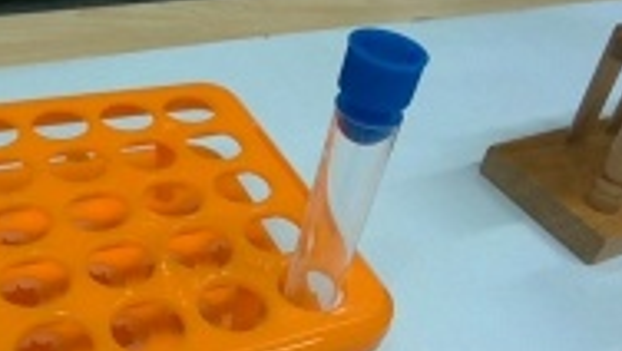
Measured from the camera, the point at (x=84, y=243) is 18.7 centimeters away.
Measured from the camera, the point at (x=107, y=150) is 22.3 centimeters away.
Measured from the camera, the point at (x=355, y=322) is 18.5 centimeters away.
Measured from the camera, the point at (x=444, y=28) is 47.0 centimeters away.
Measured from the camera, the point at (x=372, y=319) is 18.8 centimeters away.
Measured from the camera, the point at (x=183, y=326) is 17.1 centimeters away.
